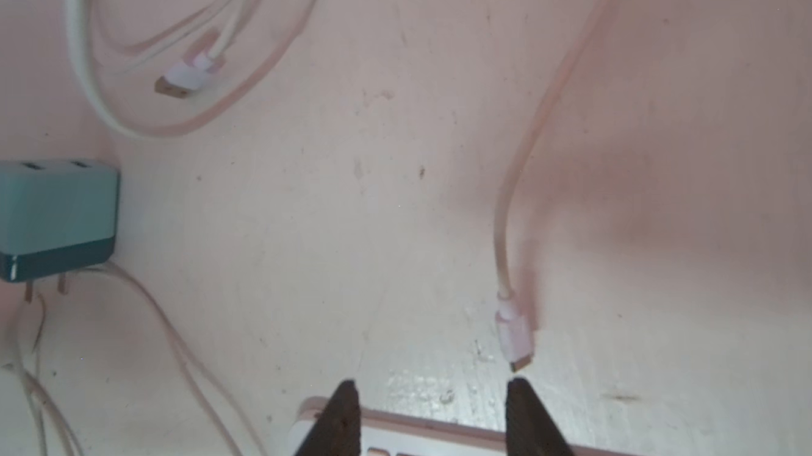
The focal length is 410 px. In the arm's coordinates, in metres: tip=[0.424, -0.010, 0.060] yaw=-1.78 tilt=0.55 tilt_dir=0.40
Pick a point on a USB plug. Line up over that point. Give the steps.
USB plug: at (180, 83)
Spot straight below the gripper: (486, 324)
Gap right in the picture ≈ -0.135 m
Gap up in the picture ≈ 0.082 m
Picture right, in the arm's axes = (cos(yaw), sin(yaw)) = (cos(-1.78), sin(-1.78)) = (-0.208, -0.978)
Picture up, in the arm's axes = (-sin(yaw), cos(yaw)) = (0.978, -0.208)
Move = gap right · picture right + gap up · picture up = -0.135 · (-0.208, -0.978) + 0.082 · (0.978, -0.208) = (0.108, 0.115) m
Target = tip + move = (0.424, -0.010) + (0.108, 0.115) = (0.532, 0.105) m
Length of the move = √(0.108² + 0.115²) = 0.158 m
Lined up before the move (within 0.02 m)? 0.158 ≥ 0.02, so no
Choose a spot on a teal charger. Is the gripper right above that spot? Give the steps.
Teal charger: at (48, 216)
Spot straight below the gripper: (486, 324)
Gap right in the picture ≈ -0.189 m
Gap up in the picture ≈ 0.027 m
Picture right, in the arm's axes = (cos(yaw), sin(yaw)) = (cos(-1.78), sin(-1.78)) = (-0.208, -0.978)
Picture up, in the arm's axes = (-sin(yaw), cos(yaw)) = (0.978, -0.208)
Move = gap right · picture right + gap up · picture up = -0.189 · (-0.208, -0.978) + 0.027 · (0.978, -0.208) = (0.066, 0.179) m
Target = tip + move = (0.424, -0.010) + (0.066, 0.179) = (0.490, 0.169) m
Length of the move = √(0.066² + 0.179²) = 0.191 m
Lined up (within 0.02 m)? 0.191 ≥ 0.02, so no
